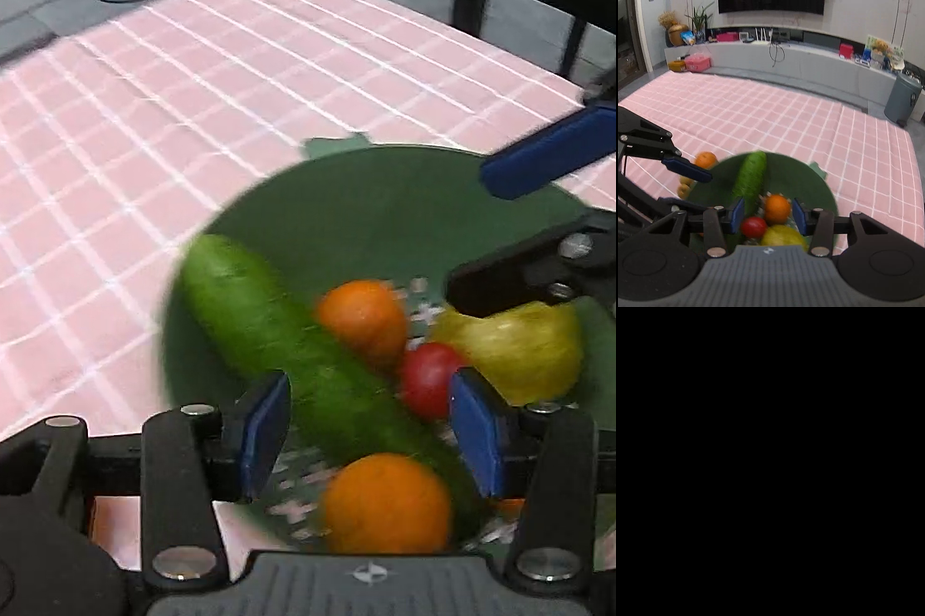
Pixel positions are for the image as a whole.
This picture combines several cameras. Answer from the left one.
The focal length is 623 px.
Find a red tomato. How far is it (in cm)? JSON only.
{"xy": [428, 378], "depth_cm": 22.8}
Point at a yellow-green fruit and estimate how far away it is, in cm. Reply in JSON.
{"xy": [521, 350], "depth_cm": 23.4}
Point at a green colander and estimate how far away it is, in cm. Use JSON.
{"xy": [391, 196], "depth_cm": 29.4}
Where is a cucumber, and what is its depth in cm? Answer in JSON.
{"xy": [298, 345], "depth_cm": 21.4}
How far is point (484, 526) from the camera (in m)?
0.21
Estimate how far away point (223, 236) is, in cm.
22.7
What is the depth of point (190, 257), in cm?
22.0
